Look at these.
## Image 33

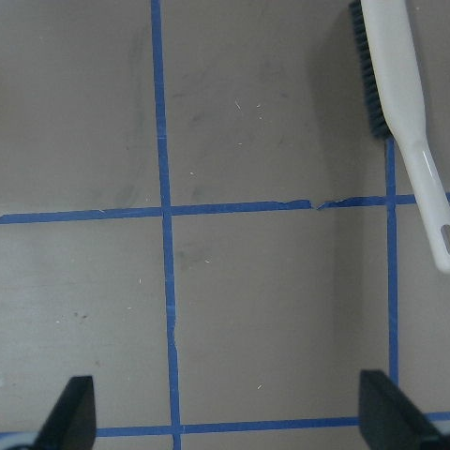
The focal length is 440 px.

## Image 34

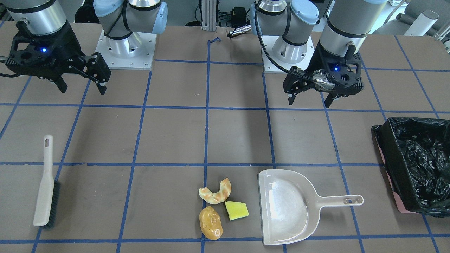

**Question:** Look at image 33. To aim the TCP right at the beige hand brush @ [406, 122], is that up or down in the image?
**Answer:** Up.

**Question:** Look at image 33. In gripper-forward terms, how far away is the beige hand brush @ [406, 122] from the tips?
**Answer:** 254 millimeters.

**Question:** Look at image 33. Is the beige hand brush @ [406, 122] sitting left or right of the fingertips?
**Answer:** Right.

